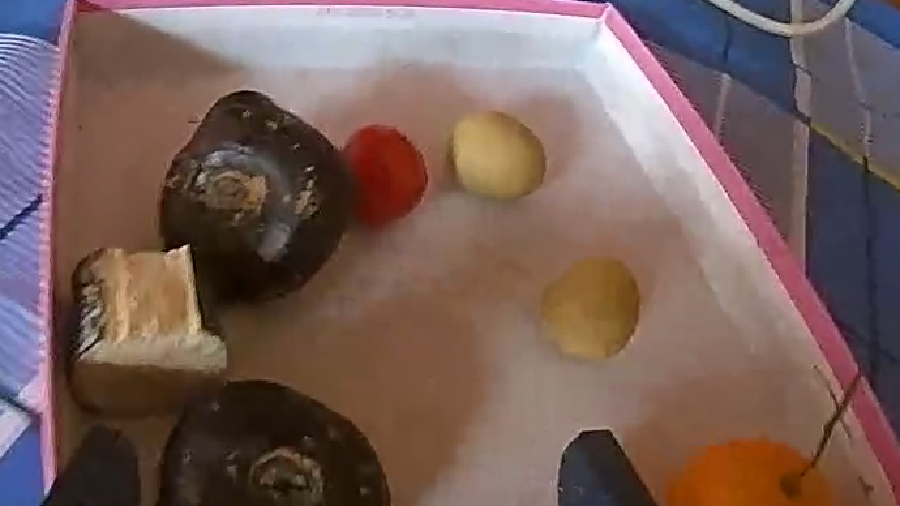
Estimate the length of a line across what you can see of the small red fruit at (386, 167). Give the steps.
Physical size ≈ 2.5 cm
Edge pixels: (377, 125), (398, 220)
Size in pixels = √((398 - 377)² + (220 - 125)²) = 97 px
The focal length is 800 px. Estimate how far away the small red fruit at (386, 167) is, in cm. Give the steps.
Distance from the camera = focal length × physical size / size in pixels = 800 × 2.5 / 97 = 20.6 cm
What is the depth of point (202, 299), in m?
0.161
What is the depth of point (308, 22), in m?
0.245
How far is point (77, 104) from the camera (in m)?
0.225
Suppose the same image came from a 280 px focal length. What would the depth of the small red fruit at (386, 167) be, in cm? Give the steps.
Distance from the camera = focal length × physical size / size in pixels = 280 × 2.5 / 97 = 7.2 cm
